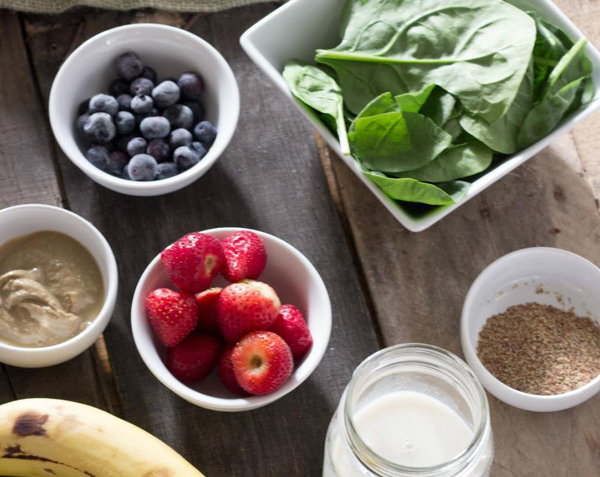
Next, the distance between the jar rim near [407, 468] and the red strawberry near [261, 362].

Best guess: 12 centimeters.

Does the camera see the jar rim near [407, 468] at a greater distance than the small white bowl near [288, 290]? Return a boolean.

false

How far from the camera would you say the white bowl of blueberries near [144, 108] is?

The depth is 86 centimeters.

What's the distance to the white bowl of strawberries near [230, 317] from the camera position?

Somewhere near 80 centimeters.

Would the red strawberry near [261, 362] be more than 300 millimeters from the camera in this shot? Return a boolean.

true

